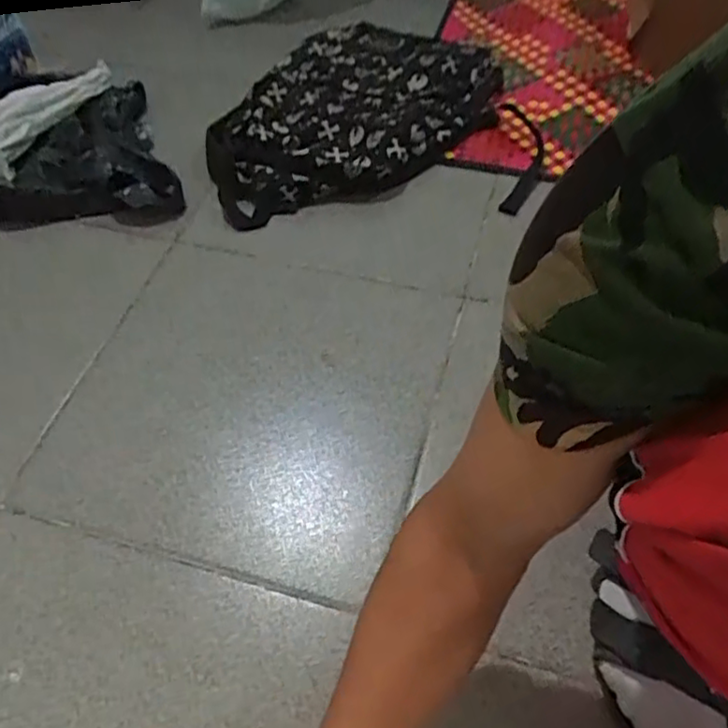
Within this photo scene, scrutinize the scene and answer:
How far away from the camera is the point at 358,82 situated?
987 millimetres

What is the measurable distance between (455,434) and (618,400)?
42.3 centimetres

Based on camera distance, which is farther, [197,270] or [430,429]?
[197,270]

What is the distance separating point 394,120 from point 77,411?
22.66 inches

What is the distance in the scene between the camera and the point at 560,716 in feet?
1.721

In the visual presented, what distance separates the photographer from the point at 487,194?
887 mm

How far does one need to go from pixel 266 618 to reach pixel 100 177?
607 mm

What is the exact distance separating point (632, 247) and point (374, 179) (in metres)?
0.677

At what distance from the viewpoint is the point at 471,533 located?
15.28 inches

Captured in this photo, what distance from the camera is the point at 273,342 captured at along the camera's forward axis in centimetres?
74.0

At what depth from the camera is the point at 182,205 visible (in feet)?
2.838

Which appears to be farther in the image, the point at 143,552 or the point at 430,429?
the point at 430,429

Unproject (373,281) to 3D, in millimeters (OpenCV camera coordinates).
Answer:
(12, -102, 801)

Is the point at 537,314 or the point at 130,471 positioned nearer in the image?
the point at 537,314

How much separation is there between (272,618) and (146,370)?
1.016 ft

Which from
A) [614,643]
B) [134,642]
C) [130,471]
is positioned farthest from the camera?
[130,471]

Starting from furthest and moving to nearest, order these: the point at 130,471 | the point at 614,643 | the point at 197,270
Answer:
the point at 197,270
the point at 130,471
the point at 614,643

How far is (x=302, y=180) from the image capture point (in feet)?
2.790

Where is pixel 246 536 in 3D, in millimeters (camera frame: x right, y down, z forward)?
(-112, 165, 621)

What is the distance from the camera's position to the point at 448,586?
39.3 cm

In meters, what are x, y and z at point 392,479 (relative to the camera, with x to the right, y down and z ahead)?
(0.029, 0.116, 0.652)

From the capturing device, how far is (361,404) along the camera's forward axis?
693mm

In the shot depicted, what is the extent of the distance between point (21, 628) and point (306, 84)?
0.822m
